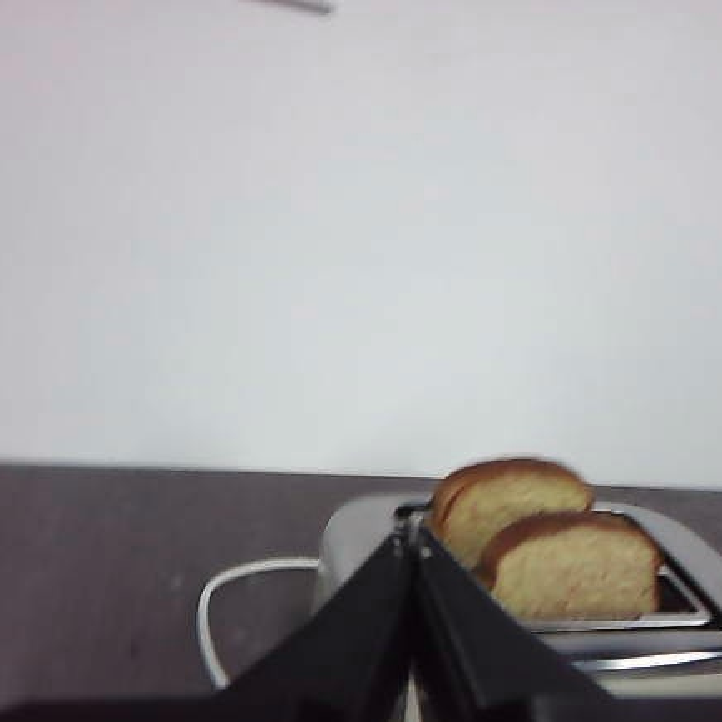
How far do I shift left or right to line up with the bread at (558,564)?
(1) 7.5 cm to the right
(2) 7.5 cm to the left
1
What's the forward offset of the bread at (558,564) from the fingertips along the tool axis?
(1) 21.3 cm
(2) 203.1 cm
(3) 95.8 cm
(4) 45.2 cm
1
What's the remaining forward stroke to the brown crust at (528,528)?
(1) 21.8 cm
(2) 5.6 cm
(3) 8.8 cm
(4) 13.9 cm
1
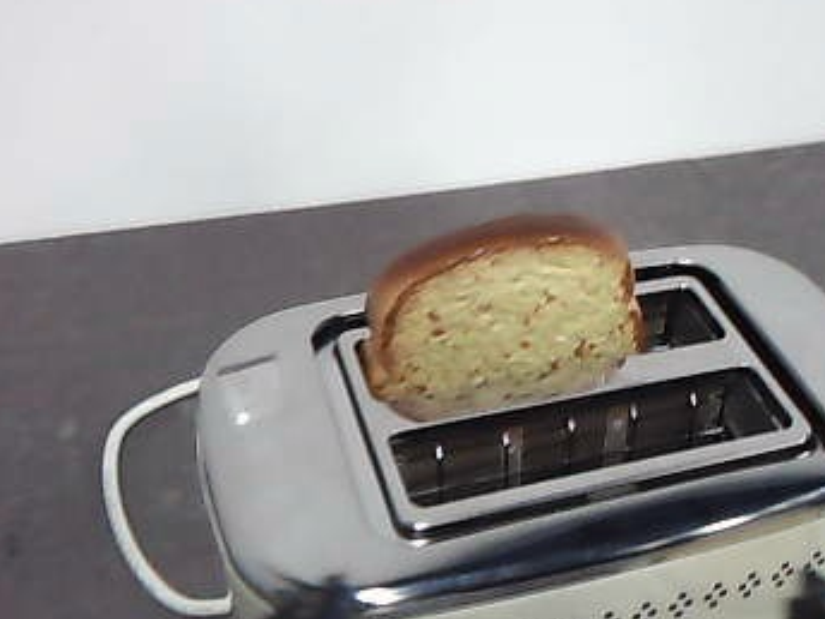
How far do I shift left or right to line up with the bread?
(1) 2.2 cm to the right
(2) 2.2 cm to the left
2
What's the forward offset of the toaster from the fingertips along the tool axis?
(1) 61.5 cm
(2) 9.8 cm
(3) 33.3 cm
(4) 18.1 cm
4
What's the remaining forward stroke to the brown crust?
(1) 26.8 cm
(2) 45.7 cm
1
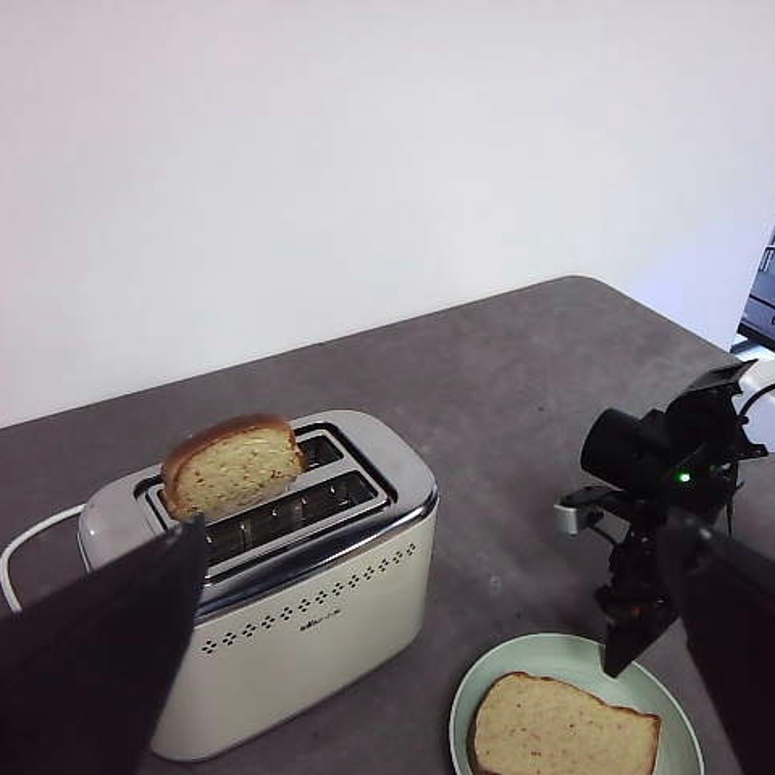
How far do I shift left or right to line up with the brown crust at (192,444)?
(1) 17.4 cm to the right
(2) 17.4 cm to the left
2
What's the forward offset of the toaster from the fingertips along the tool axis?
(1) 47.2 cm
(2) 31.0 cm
2
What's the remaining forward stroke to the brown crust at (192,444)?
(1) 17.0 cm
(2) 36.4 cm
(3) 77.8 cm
2
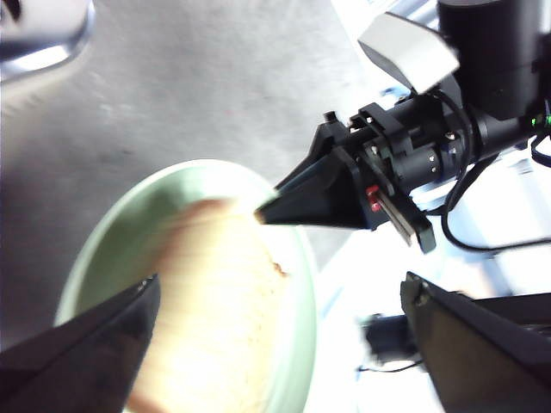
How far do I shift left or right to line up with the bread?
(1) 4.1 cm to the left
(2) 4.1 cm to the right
1
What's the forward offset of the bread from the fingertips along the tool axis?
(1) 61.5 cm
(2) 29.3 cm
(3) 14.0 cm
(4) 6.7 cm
4
